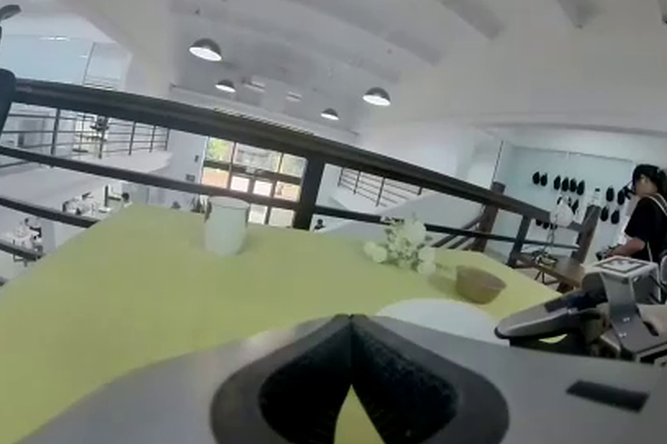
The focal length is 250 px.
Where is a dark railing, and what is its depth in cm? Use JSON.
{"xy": [266, 136], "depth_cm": 68.6}
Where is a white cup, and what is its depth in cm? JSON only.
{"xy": [230, 215], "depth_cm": 38.1}
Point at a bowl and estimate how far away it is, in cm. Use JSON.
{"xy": [477, 285], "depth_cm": 45.2}
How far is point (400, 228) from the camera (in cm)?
59.1
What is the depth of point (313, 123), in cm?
694.0
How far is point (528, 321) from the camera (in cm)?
19.9
